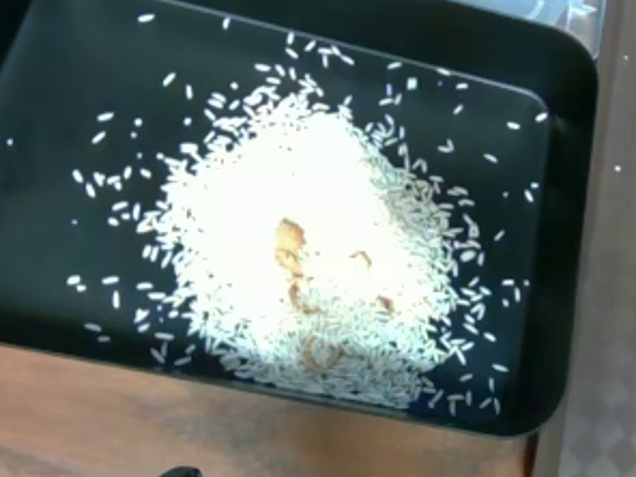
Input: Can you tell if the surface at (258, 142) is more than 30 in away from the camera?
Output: No.
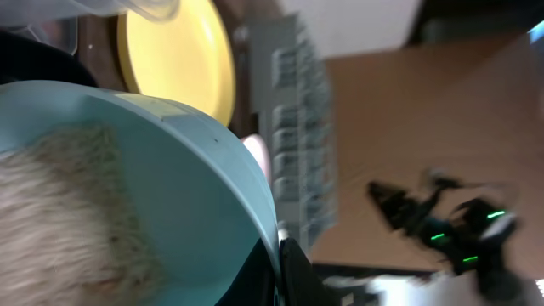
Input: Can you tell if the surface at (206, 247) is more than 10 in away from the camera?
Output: No.
